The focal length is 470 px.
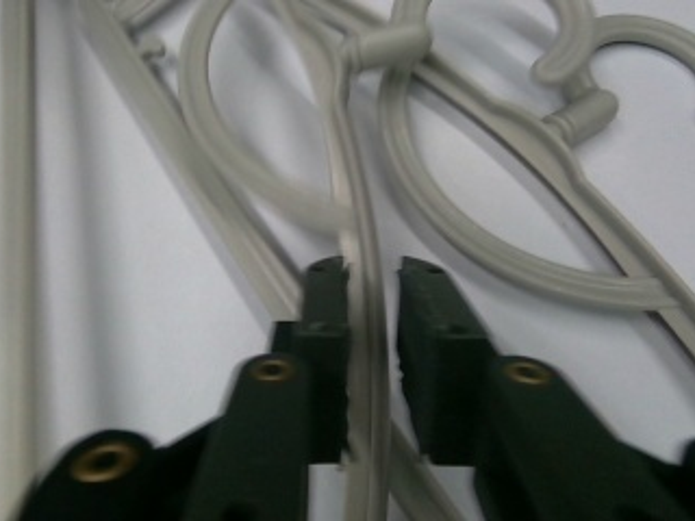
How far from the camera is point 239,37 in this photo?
0.191 m

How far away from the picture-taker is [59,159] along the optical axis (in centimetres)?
16.4

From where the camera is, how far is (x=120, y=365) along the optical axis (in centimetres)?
13.2

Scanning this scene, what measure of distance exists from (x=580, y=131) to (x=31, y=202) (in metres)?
0.187

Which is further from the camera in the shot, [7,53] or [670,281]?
[7,53]

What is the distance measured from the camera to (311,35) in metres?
0.176

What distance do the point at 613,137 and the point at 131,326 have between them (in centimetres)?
17.2

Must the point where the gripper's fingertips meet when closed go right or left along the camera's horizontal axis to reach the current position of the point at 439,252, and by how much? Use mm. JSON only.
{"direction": "right", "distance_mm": 23}

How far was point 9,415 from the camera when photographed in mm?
120

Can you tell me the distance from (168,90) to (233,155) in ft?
0.174

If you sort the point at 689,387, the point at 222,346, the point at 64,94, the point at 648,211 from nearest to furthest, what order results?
the point at 689,387, the point at 222,346, the point at 648,211, the point at 64,94

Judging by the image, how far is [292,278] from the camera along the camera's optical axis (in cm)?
12.6

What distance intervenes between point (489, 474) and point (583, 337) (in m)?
0.071

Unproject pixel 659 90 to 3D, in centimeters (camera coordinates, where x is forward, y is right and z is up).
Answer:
(17.9, 11.5, 6.3)

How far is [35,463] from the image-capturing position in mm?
102

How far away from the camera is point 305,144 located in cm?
16.8

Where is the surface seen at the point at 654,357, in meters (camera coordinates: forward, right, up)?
(0.117, 0.074, -0.023)

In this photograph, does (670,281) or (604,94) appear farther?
(604,94)

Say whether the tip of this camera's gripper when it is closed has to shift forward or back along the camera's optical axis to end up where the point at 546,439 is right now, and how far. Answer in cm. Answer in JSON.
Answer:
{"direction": "back", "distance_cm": 5.7}

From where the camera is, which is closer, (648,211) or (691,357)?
(691,357)

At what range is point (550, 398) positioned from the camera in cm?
6.4

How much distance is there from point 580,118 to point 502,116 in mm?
25

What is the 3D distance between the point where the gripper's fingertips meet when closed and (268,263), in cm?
3.2

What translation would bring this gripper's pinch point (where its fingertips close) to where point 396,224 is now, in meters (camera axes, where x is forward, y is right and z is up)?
(0.031, 0.011, 0.017)

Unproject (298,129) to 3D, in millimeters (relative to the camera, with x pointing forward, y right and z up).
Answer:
(171, -18, 48)

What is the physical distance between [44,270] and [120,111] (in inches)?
2.64

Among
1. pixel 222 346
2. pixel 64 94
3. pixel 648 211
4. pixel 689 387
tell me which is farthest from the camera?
pixel 64 94
